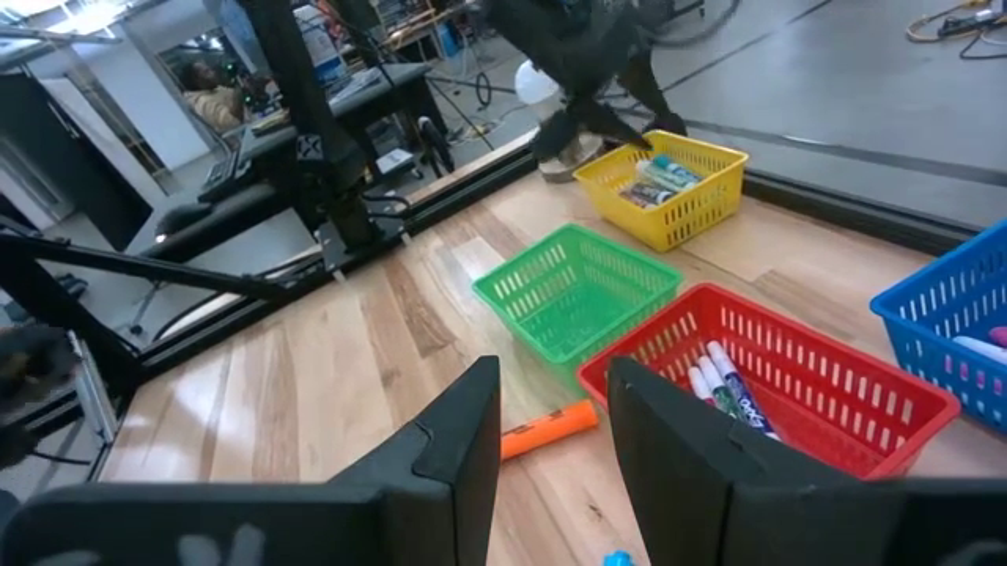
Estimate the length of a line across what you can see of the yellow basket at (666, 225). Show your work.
True size ~ 13.8 cm
Edges: (606, 217), (736, 151)
Size in the image = sqrt((736 - 606)**2 + (217 - 151)**2) = 146 px
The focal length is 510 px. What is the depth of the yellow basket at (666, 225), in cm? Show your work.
Distance from the camera = focal length * true size / size in the image = 510 * 13.8 / 146 = 48.2 cm
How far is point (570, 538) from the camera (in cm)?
29.4
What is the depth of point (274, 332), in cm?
66.0
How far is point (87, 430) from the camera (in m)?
0.616
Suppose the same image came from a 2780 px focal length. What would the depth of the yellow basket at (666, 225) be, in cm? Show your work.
Distance from the camera = focal length * true size / size in the image = 2780 * 13.8 / 146 = 262.8 cm
